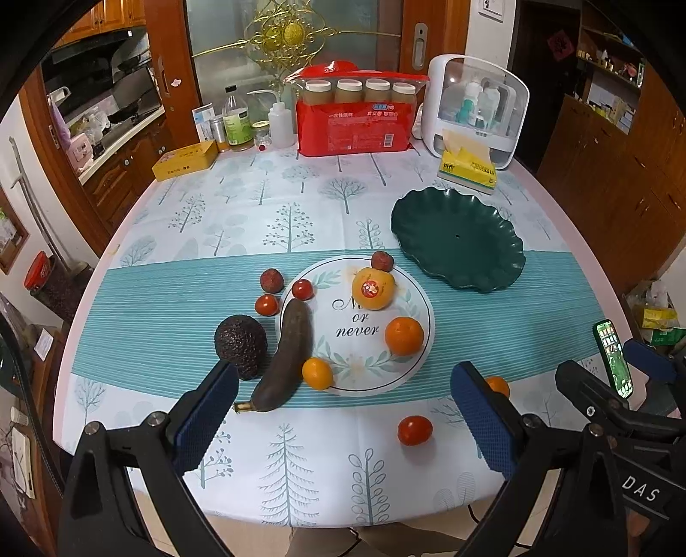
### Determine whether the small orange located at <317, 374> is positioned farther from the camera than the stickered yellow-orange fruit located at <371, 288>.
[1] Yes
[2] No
[2] No

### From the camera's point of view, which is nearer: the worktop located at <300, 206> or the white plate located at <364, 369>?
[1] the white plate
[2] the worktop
[1] the white plate

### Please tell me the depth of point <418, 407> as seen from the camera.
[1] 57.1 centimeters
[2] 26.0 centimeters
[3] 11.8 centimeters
[2] 26.0 centimeters

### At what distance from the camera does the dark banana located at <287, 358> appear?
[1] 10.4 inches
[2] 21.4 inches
[1] 10.4 inches

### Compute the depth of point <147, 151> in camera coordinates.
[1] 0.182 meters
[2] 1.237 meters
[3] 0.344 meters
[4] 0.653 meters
[2] 1.237 meters

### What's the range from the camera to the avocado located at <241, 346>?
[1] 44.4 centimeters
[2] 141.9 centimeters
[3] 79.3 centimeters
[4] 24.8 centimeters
[4] 24.8 centimeters

